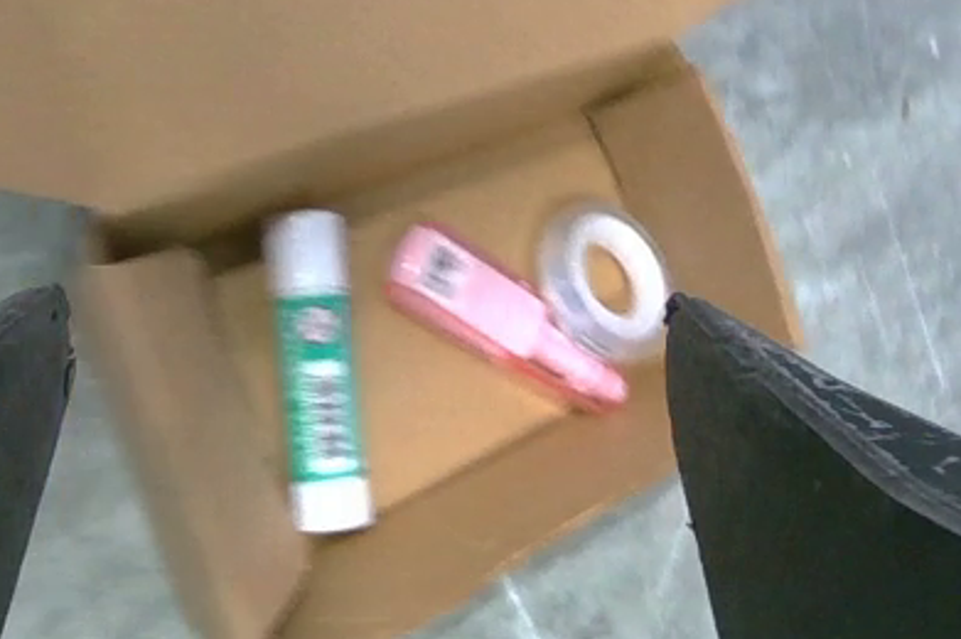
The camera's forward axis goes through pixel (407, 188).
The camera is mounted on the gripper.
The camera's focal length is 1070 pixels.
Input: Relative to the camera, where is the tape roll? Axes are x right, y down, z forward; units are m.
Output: [0.063, 0.043, 0.320]
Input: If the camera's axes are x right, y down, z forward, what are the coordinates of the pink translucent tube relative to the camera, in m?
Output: [0.012, 0.027, 0.299]
